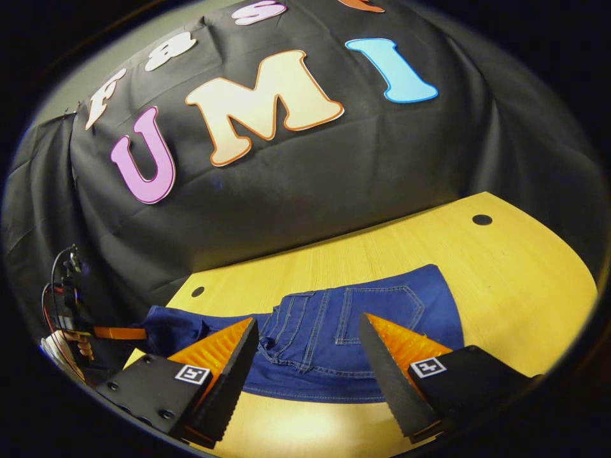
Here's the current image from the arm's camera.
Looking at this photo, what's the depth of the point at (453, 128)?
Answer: 38.9 cm
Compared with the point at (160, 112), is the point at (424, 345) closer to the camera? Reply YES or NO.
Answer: YES
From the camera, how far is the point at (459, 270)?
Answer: 29.5 cm
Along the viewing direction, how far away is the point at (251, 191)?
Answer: 52.2 cm
